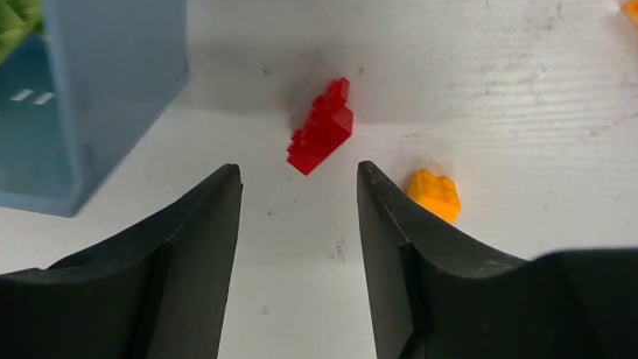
### Is a leftward move in the image the correct choice for getting from the red lego near 329,124 to the orange brick near 435,194?
no

### Using column numbers that increase to the right, is the column of the orange brick near 435,194 the smaller number compared with the red lego near 329,124?
no

### If you rotated this photo by 180 degrees, would the red lego near 329,124 be the higher of the two, compared with the orange brick near 435,194?
no

